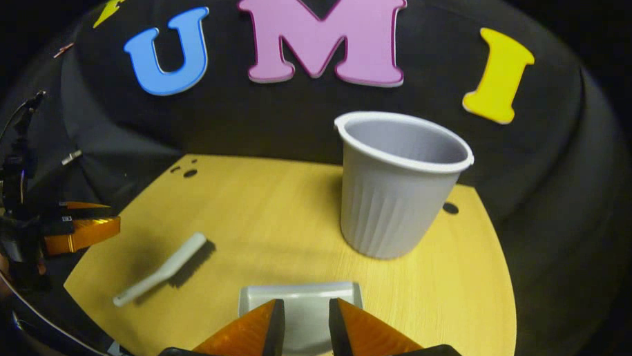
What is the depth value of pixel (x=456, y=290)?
Maybe 31.0 cm.
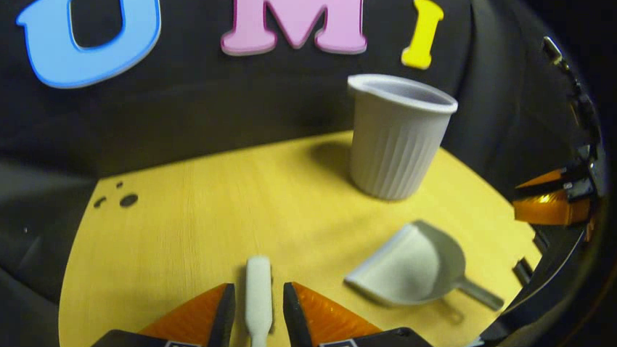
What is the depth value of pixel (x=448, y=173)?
Maybe 59.9 cm.
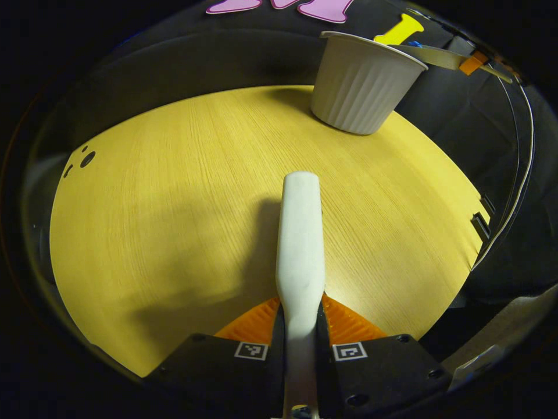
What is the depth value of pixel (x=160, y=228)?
Maybe 18.6 cm.
